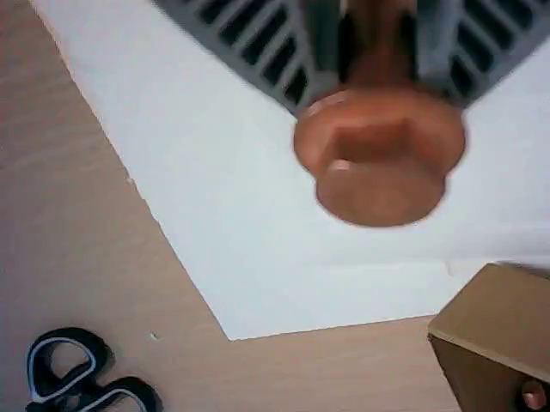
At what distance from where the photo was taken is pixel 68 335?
225mm

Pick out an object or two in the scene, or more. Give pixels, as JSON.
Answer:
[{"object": "bolt", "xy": [378, 159]}]
